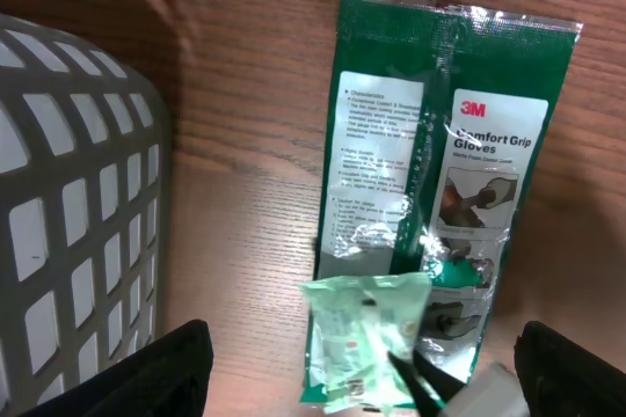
Question: How much lateral travel brings the tool tip in line with the packet near 449,73? Reply in plain English.
Answer: It comes to 5.4 centimetres to the right.

Question: Going 9 centimetres along the direction the fingers point: short of the packet near 449,73 still? True or false?
Answer: true

